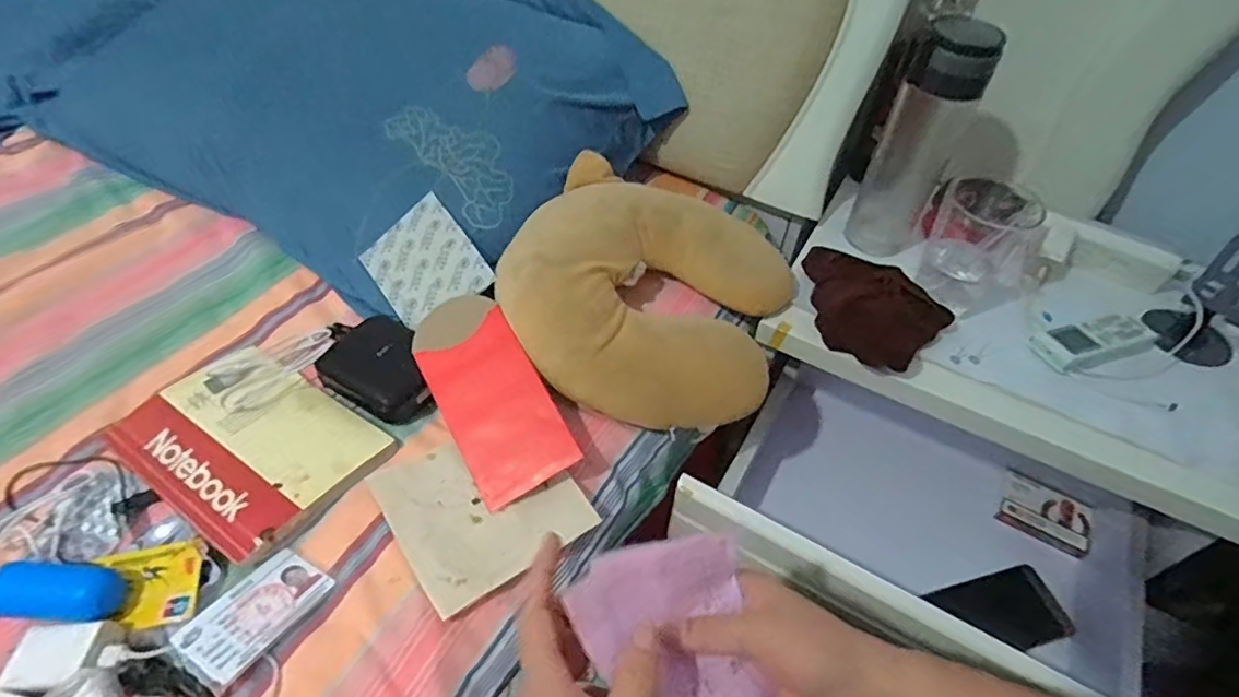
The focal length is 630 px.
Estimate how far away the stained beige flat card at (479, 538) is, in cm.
50.0
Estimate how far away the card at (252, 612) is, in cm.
42.8
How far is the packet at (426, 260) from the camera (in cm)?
61.0
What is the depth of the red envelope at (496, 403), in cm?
54.4
